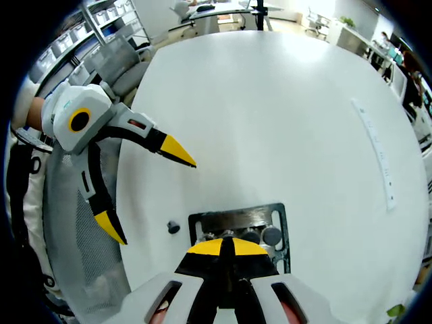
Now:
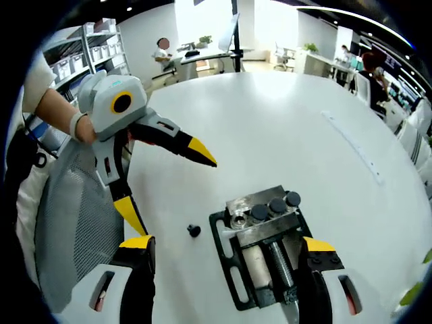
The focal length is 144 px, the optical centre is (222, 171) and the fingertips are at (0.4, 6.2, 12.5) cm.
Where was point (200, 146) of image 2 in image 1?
[175, 146]
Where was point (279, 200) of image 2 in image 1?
[255, 234]
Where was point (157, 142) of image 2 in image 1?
[133, 140]
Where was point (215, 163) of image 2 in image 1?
[194, 164]
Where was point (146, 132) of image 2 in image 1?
[119, 133]
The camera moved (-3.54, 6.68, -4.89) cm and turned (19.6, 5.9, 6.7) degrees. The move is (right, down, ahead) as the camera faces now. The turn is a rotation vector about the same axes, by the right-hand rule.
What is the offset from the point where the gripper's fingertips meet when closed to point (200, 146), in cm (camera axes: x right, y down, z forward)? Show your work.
Match in image 1: (175, 146)
Lens distortion: small
Without the rotation = (175, 146) rotated by (-19.6, -5.9, -6.7) degrees = (158, 203)
Parallax in y = 203 - 146 = 57 px
Pixels from centre = 203 - 171 = 32 px
Depth = (focal length * move down - pixels from centre * move ahead) / parallax = (144 * 6.68 - 32 * (-4.89)) / 57 = (961.92 - (-156.48)) / 57 = 1118.4 / 57 = 19.6 cm
Right of the camera ≈ -3.2 cm
Down from the camera ≈ -3.6 cm
From the fingertips = (right, down, depth) - fingertips = (-3.2, -3.6, 19.6) - (0.4, 6.2, 12.5) = (-3.6, -9.8, 7.1) cm
Is that point where the fingertips would close? no
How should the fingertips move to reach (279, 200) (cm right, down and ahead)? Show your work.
Match in image 1: (255, 234)
Lens distortion: small
Without the rotation = (255, 234) rotated by (-19.6, -5.9, -6.7) degrees = (258, 299)
Parallax in y = 299 - 200 = 99 px
Pixels from centre = 299 - 171 = 128 px
Depth = (focal length * move down - pixels from centre * move ahead) / parallax = (144 * 6.68 - 128 * (-4.89)) / 99 = (961.92 - (-625.92)) / 99 = 1587.84 / 99 = 16.0 cm
Right of the camera ≈ 6.8 cm
Down from the camera ≈ 3.4 cm
From the fingertips = (right, down, depth) - fingertips = (6.8, 3.4, 16.0) - (0.4, 6.2, 12.5) = (6.4, -2.8, 3.5) cm
Is that point where the fingertips would close? no
